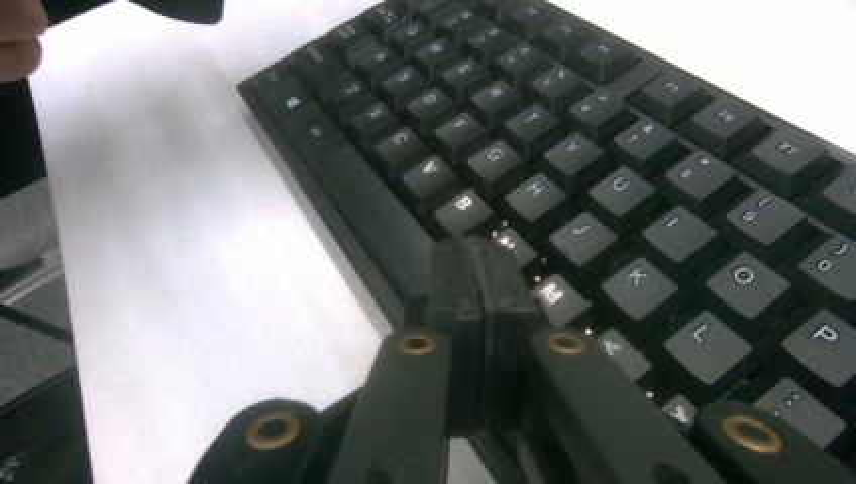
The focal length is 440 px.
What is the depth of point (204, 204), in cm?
18.0
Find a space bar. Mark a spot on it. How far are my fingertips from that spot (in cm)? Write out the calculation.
Where the fingertips would meet: at (461, 275), depth ≈ 11.2 cm
Space bar: at (396, 243), depth ≈ 13.2 cm
Forward = object depth − fingertip depth = 13.2 − 11.2 = 2.0 cm
Right of the fingertips ≈ -1.8 cm
Down from the fingertips ≈ -0.8 cm
Straight-line distance = √(forward² + right² + down²) = √(2.0² + (-1.8)² + (-0.8)²) = 2.8 cm
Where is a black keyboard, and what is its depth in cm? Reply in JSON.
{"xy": [467, 117], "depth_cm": 15.0}
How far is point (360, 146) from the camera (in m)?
0.159
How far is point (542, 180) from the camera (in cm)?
13.0
